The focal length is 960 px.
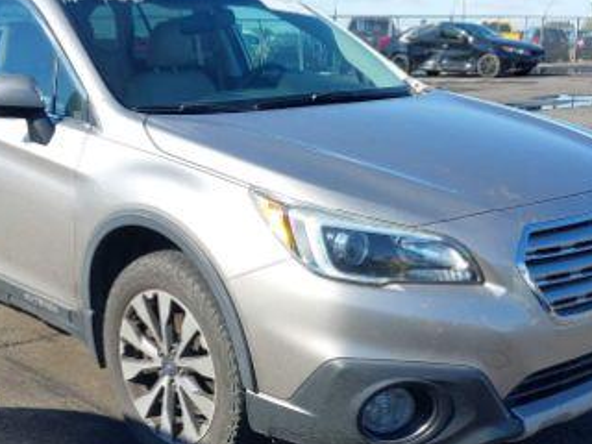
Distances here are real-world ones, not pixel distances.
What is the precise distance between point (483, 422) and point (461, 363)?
223 millimetres

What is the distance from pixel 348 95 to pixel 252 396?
1.70 metres

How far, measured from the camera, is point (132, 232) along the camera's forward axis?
3.62 metres

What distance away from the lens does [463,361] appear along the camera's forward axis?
293cm

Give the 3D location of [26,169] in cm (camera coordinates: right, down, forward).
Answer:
(-114, -22, 407)

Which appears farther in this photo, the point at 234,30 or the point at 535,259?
the point at 234,30

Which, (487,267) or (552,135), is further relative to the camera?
(552,135)

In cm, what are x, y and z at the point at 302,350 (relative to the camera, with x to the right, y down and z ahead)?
(2, 40, 297)

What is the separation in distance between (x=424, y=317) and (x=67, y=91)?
1882 mm

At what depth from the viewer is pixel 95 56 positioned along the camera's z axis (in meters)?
3.95

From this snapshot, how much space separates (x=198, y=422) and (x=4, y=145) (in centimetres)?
158

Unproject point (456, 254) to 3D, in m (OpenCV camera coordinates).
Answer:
(0.49, 0.10, 2.99)

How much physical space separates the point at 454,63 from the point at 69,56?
2380cm

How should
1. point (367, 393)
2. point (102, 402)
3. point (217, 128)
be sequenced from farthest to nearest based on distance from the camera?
1. point (102, 402)
2. point (217, 128)
3. point (367, 393)

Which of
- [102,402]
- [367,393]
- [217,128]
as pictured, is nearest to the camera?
[367,393]

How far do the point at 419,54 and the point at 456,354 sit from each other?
25371 millimetres

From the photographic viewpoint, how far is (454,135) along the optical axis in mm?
3776

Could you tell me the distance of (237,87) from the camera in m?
4.16

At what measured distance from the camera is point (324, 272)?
294cm

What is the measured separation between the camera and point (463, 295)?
9.69 ft

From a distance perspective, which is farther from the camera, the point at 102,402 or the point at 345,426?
the point at 102,402

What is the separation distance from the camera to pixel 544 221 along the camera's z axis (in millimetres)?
3156

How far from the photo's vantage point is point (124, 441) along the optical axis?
12.8ft
